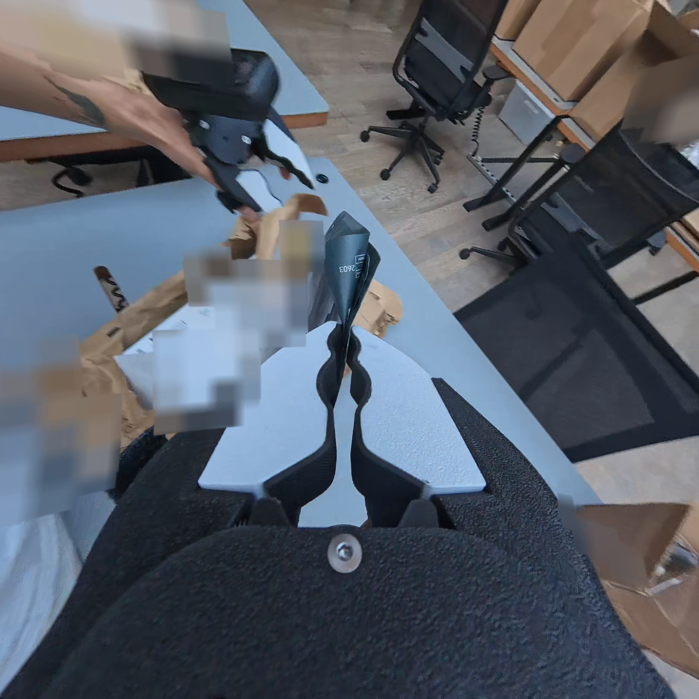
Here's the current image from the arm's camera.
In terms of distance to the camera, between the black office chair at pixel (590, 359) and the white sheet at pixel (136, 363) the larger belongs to the black office chair.
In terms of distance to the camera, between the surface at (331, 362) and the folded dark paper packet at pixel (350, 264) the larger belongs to the folded dark paper packet at pixel (350, 264).
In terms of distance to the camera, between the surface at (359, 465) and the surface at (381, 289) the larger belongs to the surface at (381, 289).
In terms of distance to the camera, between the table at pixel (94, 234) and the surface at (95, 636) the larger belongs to the table at pixel (94, 234).
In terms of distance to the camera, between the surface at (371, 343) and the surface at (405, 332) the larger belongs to the surface at (405, 332).
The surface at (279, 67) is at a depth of 70.3 centimetres.
